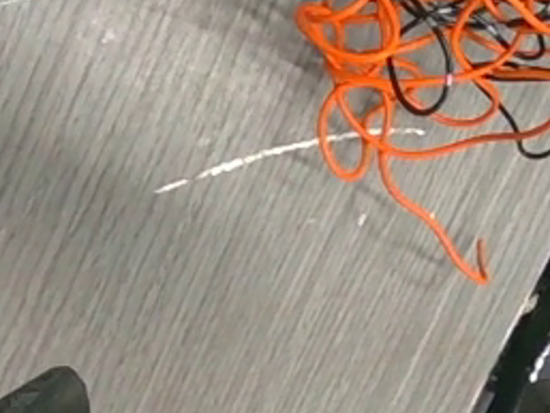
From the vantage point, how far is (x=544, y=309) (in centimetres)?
30.2

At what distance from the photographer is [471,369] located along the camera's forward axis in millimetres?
296

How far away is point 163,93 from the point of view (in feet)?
0.801

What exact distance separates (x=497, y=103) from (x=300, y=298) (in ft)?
0.268

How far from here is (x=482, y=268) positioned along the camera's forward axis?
28.8 cm

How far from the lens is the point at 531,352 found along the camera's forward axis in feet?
0.997

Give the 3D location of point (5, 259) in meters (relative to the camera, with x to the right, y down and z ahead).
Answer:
(-0.069, 0.014, 0.239)

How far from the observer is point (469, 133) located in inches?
10.91

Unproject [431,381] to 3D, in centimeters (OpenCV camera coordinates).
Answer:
(5.0, 5.6, 29.2)

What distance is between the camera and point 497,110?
277 mm

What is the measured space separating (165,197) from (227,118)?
0.088 ft

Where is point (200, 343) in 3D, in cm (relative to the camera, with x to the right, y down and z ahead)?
(-2.1, 3.9, 26.2)

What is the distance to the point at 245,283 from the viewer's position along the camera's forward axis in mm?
263

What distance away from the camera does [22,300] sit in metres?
0.243

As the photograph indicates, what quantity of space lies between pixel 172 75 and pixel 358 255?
76 mm

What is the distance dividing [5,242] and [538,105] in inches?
6.33
